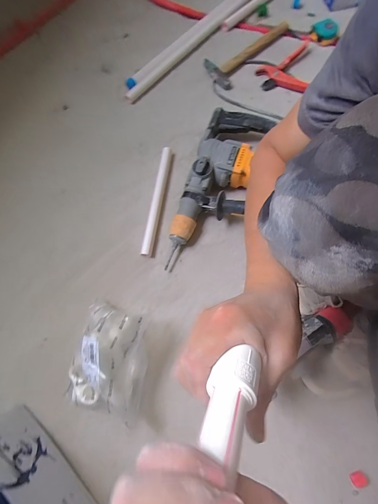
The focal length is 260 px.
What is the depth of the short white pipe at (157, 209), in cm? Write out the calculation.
Opposite edges: (169, 147), (145, 256)
Real size ≈ 27.3 cm
Apparent size = √((169 - 145)² + (256 - 147)²) = 112 px
Distance from the camera = focal length × real size / apparent size = 260 × 27.3 / 112 = 63.4 cm
